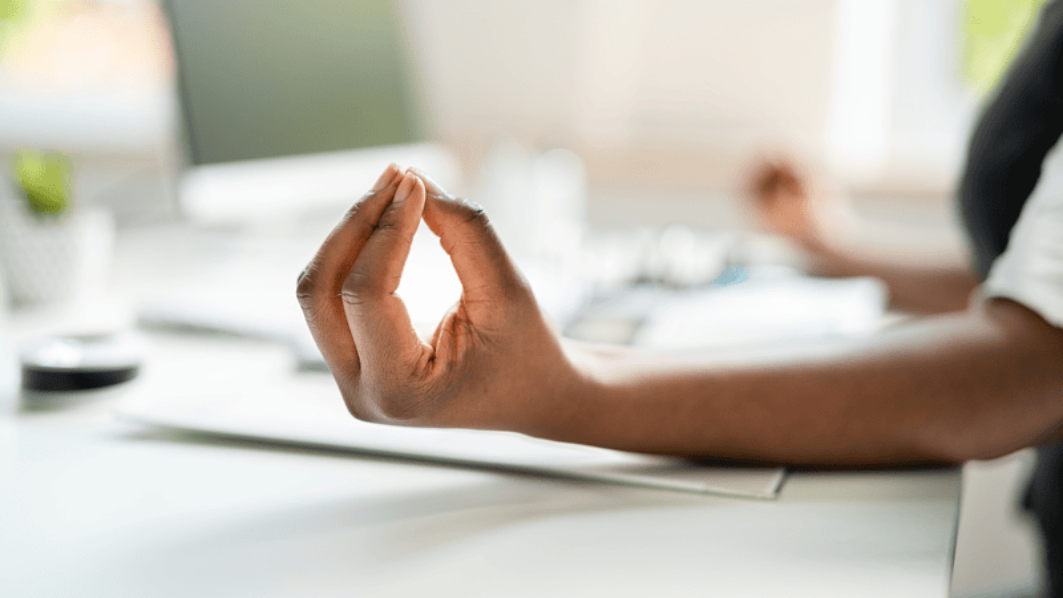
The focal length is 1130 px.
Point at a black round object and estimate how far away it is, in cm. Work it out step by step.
Pixel: (80, 362)
Edge pixels: (23, 368), (140, 355)
Apparent size = sqrt((140 - 23)^2 + (368 - 355)^2) = 118 px
Real size ≈ 6.0 cm
Distance = focal length * real size / apparent size = 1130 * 6.0 / 118 = 57.5 cm
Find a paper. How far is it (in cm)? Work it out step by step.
Pixel: (433, 444)
Edge pixels: (120, 412), (779, 487)
Apparent size = sqrt((779 - 120)^2 + (487 - 412)^2) = 663 px
Real size ≈ 29.2 cm
Distance = focal length * real size / apparent size = 1130 * 29.2 / 663 = 49.8 cm
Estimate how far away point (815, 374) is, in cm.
47.9
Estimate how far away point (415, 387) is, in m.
0.413
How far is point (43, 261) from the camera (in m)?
0.769
